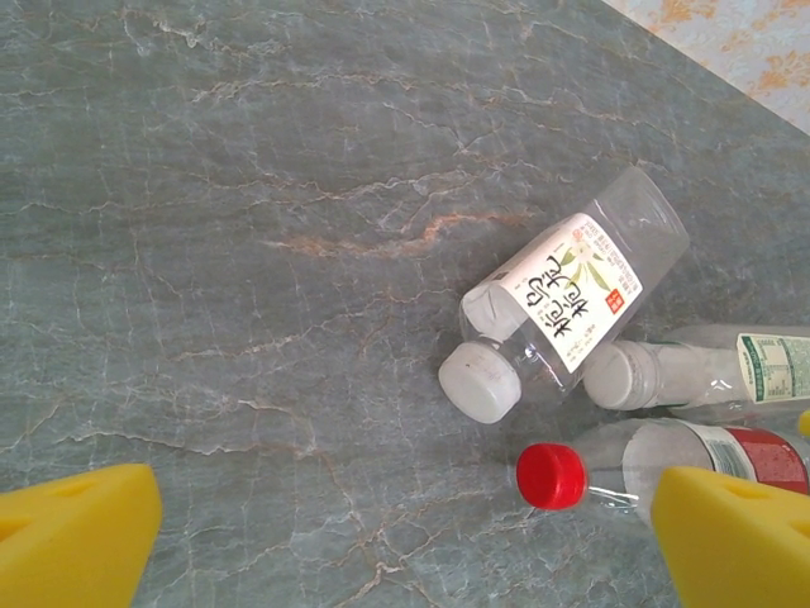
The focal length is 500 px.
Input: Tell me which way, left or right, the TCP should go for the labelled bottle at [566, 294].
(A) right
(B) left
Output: A
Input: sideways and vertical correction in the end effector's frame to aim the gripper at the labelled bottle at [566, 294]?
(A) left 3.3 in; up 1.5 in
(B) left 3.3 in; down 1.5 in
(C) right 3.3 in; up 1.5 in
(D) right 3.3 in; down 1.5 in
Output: D
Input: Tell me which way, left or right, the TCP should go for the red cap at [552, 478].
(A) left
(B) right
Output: B
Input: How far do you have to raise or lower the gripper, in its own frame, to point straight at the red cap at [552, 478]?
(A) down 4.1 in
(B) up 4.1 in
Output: A
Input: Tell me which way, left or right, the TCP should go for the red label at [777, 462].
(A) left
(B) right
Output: B
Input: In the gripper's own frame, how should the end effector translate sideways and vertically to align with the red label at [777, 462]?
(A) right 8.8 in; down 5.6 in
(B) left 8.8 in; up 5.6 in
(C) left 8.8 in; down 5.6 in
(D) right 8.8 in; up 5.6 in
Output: A
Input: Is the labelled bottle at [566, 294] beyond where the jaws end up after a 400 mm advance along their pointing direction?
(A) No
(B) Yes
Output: A
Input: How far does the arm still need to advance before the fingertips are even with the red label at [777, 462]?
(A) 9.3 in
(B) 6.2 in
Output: B
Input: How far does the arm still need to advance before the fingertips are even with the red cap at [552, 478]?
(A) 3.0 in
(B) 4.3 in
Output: B
